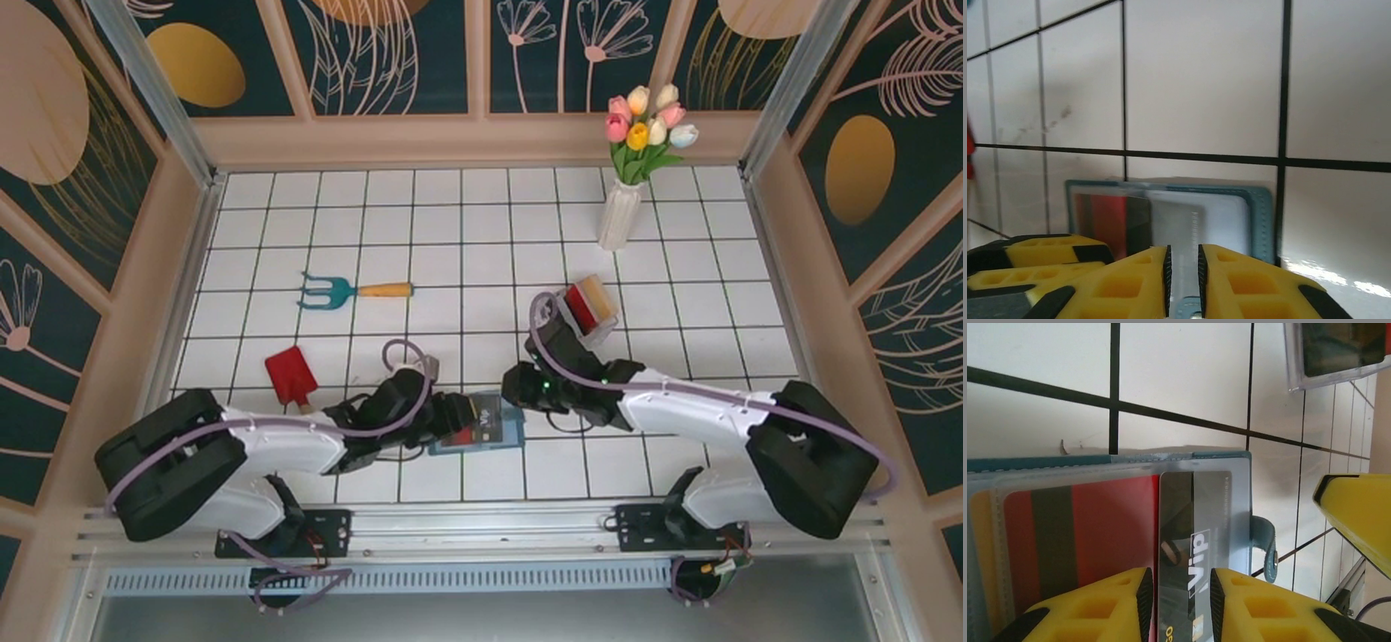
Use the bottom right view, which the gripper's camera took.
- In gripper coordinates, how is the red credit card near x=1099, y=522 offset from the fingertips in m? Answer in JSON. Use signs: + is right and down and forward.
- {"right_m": -0.027, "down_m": -0.022, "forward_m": 0.003}
